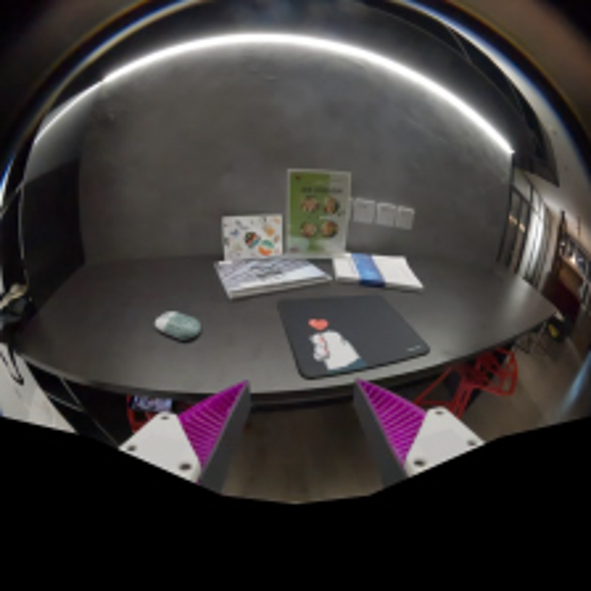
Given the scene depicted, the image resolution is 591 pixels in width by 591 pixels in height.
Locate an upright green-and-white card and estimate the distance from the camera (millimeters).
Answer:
(317, 209), 730 millimeters

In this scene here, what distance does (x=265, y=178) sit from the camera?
2.352ft

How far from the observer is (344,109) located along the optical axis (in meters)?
0.624

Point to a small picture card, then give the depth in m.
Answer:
(251,236), 0.767 m

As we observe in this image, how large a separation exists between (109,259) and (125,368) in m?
0.683

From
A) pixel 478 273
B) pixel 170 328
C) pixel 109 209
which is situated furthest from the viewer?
pixel 478 273

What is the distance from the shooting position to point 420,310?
587 millimetres

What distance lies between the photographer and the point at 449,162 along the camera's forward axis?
0.769 m

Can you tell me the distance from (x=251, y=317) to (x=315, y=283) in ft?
0.772

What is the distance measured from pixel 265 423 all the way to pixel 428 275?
1.197 m

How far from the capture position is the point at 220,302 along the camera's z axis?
0.540m

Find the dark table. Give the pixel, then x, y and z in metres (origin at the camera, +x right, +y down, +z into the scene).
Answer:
[106, 312], at (-0.483, 0.046, 0.436)

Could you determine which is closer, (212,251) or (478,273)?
(212,251)

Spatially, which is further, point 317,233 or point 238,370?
point 317,233

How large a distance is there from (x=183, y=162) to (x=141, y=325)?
0.566 metres

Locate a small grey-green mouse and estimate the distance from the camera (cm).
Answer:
[178, 325], 40.6 cm

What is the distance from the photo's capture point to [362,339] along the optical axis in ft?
1.496

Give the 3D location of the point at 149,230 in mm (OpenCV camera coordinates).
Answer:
(-550, -239, 713)

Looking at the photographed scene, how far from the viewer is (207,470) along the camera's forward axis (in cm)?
6.4

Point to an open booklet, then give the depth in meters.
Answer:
[270, 275], 0.659 meters

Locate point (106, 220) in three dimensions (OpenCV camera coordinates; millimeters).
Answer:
(-753, -296, 640)

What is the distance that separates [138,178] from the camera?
60.6 centimetres
